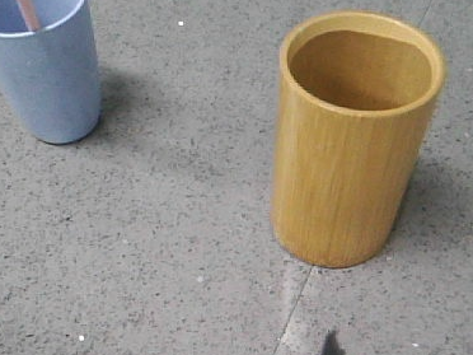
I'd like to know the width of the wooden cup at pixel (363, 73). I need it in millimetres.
76 mm
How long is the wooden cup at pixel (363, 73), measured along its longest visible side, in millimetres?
148 mm
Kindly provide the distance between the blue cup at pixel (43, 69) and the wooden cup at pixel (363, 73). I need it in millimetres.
196 mm
